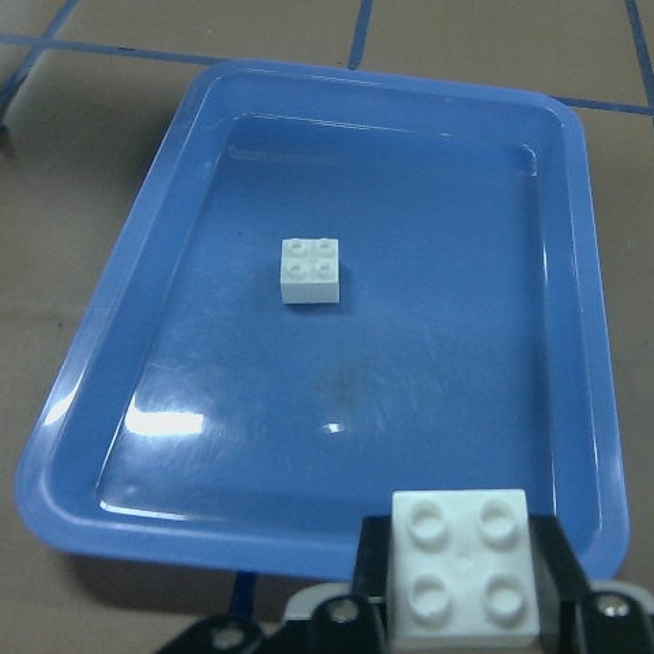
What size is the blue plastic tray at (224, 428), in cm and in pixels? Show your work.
Real size ≈ 26.5 cm
Opposite edges: (93, 299), (608, 352)
Apparent size = √((608 - 93)² + (352 - 299)²) = 518 px
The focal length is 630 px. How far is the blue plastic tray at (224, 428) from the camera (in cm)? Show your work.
Depth = focal length · real size / apparent size = 630 · 26.5 / 518 = 32.2 cm
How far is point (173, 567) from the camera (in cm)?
27.9
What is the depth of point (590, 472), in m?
0.291
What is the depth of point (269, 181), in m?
0.420
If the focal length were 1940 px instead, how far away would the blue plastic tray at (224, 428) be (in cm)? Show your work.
Depth = focal length · real size / apparent size = 1940 · 26.5 / 518 = 99.2 cm
